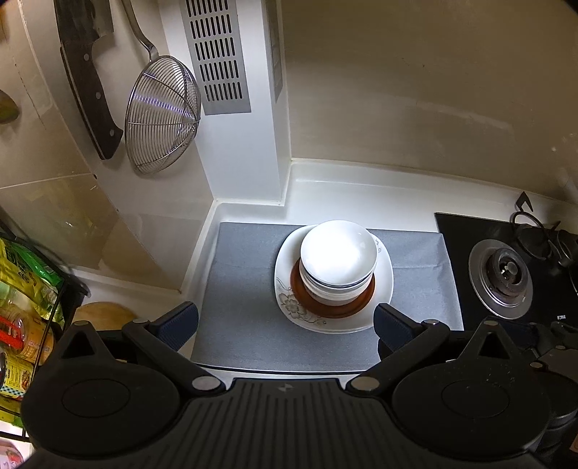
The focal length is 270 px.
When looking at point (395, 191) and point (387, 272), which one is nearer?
point (387, 272)

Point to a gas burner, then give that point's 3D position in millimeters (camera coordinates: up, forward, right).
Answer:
(506, 274), at (-70, 431, 466)

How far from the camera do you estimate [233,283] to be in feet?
1.636

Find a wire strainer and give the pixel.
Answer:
[163,115]

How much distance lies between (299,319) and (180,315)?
33.4cm

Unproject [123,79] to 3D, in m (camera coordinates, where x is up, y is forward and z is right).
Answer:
(0.176, 0.215, -0.177)

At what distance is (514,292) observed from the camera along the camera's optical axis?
1.345ft

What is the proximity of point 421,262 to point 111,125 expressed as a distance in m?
0.561

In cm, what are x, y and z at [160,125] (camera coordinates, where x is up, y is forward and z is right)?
(13.5, 26.7, -14.5)

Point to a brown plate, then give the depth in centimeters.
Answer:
(327, 308), 43.1 centimeters

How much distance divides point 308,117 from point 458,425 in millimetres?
580

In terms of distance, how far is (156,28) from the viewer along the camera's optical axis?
25.2cm

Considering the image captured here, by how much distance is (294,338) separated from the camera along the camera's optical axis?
1.443 feet

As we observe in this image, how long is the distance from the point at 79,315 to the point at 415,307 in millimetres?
698

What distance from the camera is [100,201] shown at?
256 mm

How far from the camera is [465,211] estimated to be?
0.582m

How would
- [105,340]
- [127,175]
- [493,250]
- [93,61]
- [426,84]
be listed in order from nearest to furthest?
[105,340] < [93,61] < [127,175] < [426,84] < [493,250]

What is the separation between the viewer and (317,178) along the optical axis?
2.135 feet

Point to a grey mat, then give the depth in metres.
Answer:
[246, 289], 0.493 metres

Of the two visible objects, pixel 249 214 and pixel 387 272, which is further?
pixel 249 214

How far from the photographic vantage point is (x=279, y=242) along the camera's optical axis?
1.788 ft

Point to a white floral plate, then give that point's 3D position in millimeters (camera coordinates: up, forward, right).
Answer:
(289,303), at (-104, 449, 5)
